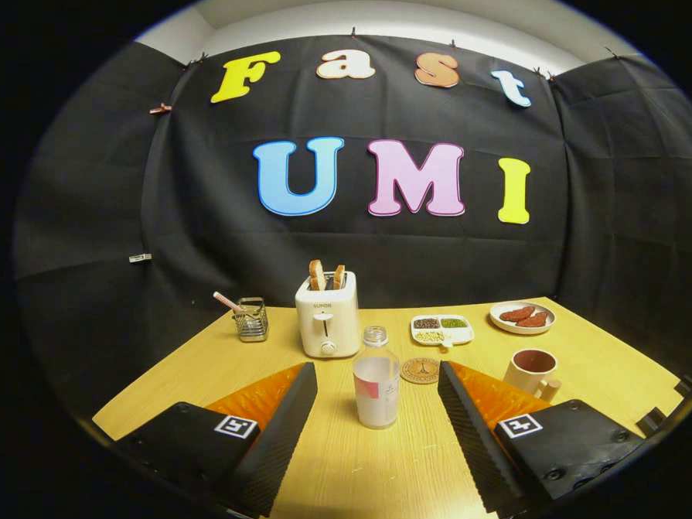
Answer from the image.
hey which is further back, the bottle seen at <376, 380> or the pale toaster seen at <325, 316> the pale toaster
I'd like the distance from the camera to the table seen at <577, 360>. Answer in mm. 326 mm
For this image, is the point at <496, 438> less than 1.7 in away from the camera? no
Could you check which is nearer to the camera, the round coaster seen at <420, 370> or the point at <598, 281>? the round coaster seen at <420, 370>
